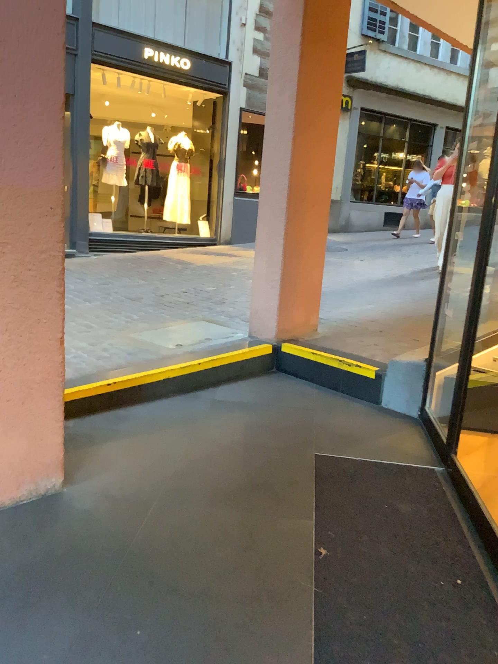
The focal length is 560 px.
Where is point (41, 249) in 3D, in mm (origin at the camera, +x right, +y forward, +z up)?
(-700, 1883, 257)

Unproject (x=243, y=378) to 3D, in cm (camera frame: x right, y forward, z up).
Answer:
(-3, 365, -35)

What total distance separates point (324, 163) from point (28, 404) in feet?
8.67

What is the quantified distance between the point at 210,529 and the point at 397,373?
5.59 feet

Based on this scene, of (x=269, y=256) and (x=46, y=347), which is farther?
(x=269, y=256)

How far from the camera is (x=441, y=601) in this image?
166 cm

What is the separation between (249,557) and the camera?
1798 mm

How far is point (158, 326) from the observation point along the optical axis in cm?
426

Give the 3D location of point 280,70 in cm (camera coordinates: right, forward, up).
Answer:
(21, 361, 165)

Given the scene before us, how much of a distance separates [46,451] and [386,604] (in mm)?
1274

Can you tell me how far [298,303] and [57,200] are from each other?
7.79ft

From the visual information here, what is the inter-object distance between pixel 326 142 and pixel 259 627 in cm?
311

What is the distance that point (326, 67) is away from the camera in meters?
3.69

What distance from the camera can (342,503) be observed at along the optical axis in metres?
2.19

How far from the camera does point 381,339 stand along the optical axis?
13.0 ft

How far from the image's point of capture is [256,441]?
2717 mm

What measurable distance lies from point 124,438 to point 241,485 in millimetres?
676

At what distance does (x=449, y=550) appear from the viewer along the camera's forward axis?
1.92 m

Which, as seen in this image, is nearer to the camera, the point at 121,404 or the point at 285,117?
the point at 121,404

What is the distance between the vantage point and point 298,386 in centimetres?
361

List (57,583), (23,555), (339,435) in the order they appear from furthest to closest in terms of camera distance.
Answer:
(339,435), (23,555), (57,583)

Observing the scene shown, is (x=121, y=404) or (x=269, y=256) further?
(x=269, y=256)

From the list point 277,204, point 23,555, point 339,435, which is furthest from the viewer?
point 277,204
